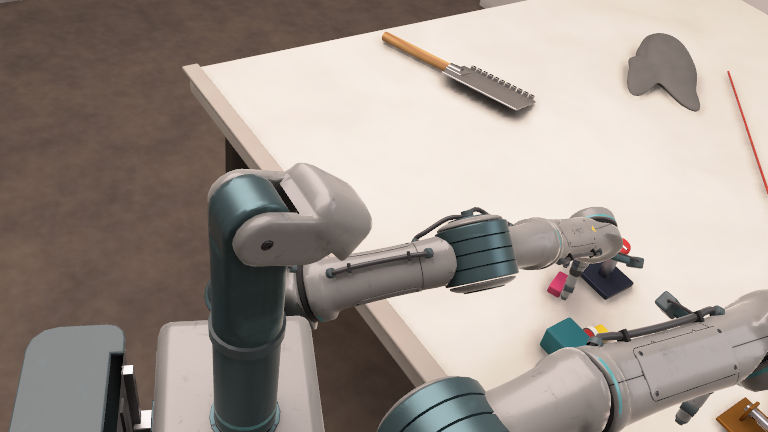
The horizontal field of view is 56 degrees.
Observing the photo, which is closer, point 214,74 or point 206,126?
point 214,74

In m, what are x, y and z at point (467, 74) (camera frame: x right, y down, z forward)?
(0.215, -0.364, 1.859)

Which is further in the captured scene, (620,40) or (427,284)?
(620,40)

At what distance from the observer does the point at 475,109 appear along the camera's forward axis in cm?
178.3

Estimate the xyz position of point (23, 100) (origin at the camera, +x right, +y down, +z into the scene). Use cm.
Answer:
(-136.6, -43.8, 274.1)

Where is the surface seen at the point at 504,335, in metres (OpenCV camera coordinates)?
(0.212, 0.211, 1.276)

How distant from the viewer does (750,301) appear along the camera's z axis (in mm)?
668

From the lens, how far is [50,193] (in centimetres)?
240.8

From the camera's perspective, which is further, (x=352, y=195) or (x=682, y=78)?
(x=682, y=78)

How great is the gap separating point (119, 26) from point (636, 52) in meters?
2.25

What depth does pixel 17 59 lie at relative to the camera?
292.4 centimetres

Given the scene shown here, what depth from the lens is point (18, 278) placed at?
213.8 centimetres

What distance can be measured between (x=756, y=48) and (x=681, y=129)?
2.120 ft

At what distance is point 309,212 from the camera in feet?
1.76

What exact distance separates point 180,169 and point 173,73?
0.62 m

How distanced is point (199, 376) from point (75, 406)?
12.8 centimetres

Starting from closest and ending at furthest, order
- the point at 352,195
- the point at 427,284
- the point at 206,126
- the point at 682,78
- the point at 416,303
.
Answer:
the point at 352,195
the point at 427,284
the point at 416,303
the point at 682,78
the point at 206,126

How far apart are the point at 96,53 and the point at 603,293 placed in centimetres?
246.8

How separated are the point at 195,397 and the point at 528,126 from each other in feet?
4.05

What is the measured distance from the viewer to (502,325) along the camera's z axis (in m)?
1.29

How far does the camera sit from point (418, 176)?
1562 mm

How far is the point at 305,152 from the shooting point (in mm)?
1566

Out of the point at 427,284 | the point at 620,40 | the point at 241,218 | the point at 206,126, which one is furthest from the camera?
the point at 206,126
